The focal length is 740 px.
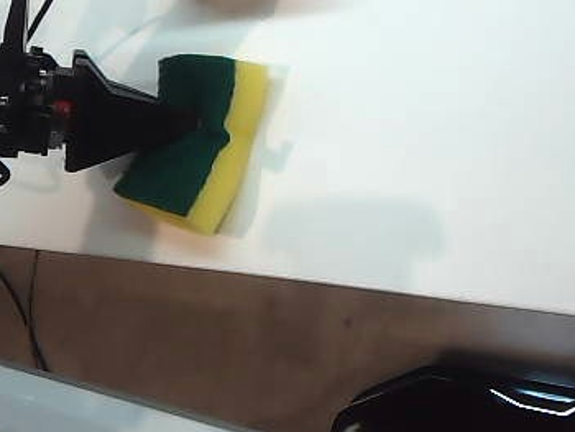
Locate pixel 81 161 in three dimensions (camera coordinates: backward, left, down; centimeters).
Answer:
(-41.9, 11.7, -3.1)

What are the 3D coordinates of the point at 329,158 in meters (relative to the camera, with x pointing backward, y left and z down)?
(-0.406, -0.023, -0.031)

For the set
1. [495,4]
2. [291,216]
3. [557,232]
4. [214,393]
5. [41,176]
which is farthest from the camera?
[214,393]

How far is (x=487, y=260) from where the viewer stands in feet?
1.157

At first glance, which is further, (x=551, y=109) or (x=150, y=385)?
(x=150, y=385)

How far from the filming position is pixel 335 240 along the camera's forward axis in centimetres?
39.7

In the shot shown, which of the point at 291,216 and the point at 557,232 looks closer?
the point at 557,232

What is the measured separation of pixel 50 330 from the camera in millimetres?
1612

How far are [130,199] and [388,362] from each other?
81.2 centimetres

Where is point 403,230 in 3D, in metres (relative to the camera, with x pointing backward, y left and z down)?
(-0.377, -0.058, 0.007)

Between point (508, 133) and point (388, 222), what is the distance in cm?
7.3

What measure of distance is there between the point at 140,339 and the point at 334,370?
1.418 feet

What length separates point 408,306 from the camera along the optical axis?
1.175 m

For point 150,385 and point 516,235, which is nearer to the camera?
point 516,235

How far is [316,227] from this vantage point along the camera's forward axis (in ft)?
1.329

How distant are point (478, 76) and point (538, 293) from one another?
4.18 inches

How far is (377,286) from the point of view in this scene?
15.03 inches

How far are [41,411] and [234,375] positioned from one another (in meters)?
0.854

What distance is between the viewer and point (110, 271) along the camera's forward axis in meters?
1.537

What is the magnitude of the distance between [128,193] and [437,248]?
0.615 ft

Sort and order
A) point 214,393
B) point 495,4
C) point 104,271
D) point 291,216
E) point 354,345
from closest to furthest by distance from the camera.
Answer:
point 495,4 < point 291,216 < point 354,345 < point 214,393 < point 104,271

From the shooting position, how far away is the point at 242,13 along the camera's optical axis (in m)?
0.452

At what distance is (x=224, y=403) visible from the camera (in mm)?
1341
